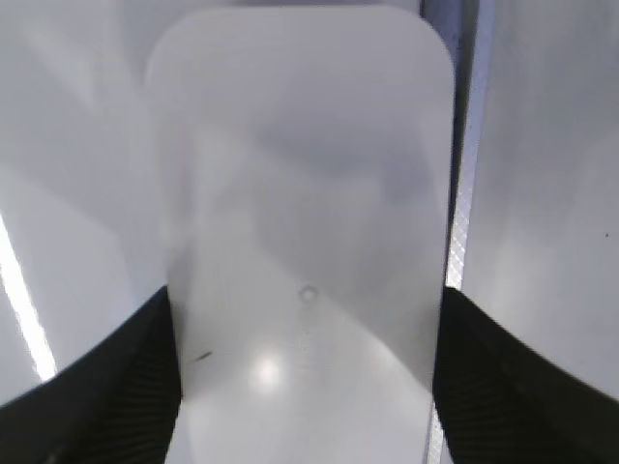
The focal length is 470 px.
The point at (363, 80) sits 3.7 in from the camera.
The distance between the lens and the point at (577, 266) is 6.7 in.
Relative to the camera, the point at (509, 381) sits at a depth of 3.0 in.
Relative to the camera, the point at (376, 257) sits at a depth of 4.0 in.
